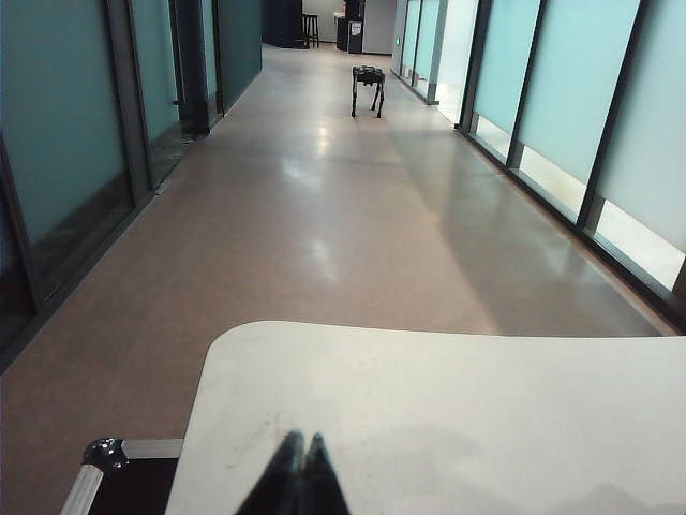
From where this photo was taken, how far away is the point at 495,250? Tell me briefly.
Depth: 2.26 meters.

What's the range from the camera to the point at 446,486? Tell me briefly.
Roughly 0.29 meters from the viewpoint.

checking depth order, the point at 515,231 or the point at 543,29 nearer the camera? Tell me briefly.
The point at 515,231, it seems.

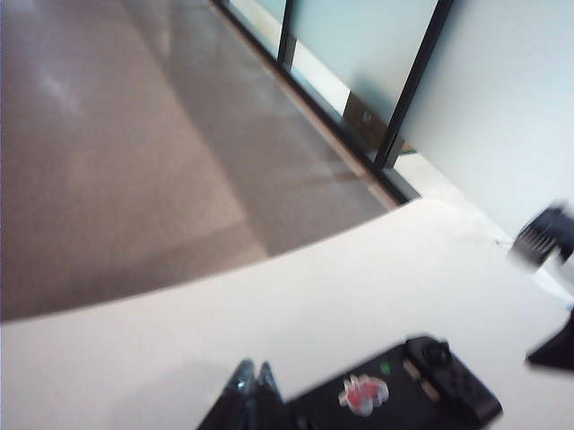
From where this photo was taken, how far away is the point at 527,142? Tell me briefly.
Depth: 1.25 meters.

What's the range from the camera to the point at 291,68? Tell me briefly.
Roughly 2.44 meters from the viewpoint.

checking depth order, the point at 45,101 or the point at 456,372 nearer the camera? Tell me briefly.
The point at 456,372, it seems.

